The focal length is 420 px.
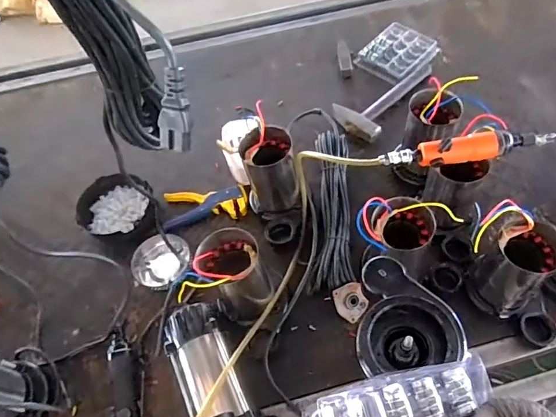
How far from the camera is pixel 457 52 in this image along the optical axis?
1.096 metres

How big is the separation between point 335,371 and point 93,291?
477 millimetres

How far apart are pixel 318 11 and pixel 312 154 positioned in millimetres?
737

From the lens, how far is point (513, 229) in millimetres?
605

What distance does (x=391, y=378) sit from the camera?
0.372 meters

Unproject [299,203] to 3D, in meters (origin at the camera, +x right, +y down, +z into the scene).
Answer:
(0.045, -0.009, 0.811)

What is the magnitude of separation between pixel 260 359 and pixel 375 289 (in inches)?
10.91

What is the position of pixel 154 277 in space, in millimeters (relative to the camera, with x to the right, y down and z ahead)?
(-228, 133, 821)

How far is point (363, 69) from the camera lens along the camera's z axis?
41.28 inches

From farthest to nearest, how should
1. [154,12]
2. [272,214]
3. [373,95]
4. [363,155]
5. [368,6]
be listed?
[154,12], [368,6], [373,95], [363,155], [272,214]

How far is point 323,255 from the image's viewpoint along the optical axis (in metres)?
0.730

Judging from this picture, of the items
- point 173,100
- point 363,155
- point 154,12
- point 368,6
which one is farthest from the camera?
point 154,12

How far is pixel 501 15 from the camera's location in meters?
1.127

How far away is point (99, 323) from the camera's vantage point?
2.605ft

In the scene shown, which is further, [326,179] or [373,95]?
[373,95]

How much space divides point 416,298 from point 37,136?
1.010 metres

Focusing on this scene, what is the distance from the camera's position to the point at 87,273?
0.845 m

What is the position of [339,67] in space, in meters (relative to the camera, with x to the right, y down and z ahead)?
(0.153, -0.340, 1.044)

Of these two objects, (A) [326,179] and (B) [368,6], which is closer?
(A) [326,179]

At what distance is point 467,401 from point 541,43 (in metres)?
1.029

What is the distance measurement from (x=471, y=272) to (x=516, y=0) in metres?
0.895

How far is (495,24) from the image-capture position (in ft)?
3.663

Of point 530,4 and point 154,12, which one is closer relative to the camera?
point 530,4
